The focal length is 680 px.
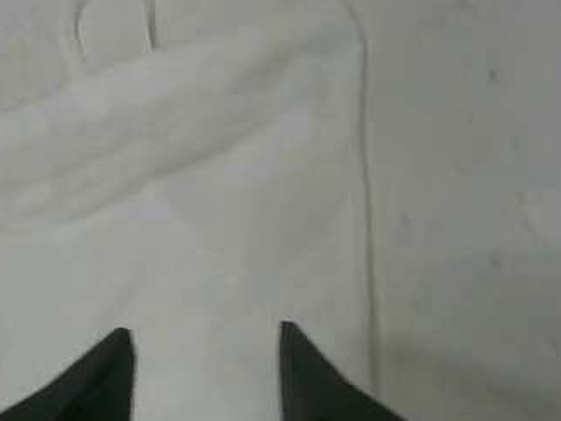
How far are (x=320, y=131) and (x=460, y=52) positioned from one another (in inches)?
1.80

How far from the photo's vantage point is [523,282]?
0.171 meters

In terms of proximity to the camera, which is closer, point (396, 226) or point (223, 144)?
point (396, 226)

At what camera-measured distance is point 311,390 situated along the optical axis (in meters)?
0.114

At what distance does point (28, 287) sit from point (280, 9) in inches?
6.66

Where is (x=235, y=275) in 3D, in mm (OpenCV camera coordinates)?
(-15, 22, 225)

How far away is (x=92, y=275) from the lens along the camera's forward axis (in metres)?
0.269

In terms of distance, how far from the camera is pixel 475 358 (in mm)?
177

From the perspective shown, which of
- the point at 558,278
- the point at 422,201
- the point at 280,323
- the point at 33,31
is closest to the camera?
the point at 558,278

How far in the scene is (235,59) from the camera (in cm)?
22.5

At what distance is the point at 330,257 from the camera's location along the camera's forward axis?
0.668ft

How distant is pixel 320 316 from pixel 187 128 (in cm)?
8.2

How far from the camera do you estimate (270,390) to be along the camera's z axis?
0.709ft

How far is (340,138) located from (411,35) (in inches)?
1.35

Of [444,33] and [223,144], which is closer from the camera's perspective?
[444,33]

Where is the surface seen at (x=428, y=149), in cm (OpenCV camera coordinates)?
(3.9, -1.6, 18.6)

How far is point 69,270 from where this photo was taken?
27.8 centimetres

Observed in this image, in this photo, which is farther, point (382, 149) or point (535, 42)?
point (382, 149)

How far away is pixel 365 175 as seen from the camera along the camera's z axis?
0.647 feet

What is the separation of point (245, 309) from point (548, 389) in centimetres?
9.5

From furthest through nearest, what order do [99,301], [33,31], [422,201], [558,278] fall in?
1. [33,31]
2. [99,301]
3. [422,201]
4. [558,278]

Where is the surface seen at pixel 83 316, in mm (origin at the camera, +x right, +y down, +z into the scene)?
(-81, 44, 272)

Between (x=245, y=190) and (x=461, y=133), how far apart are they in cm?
7.3
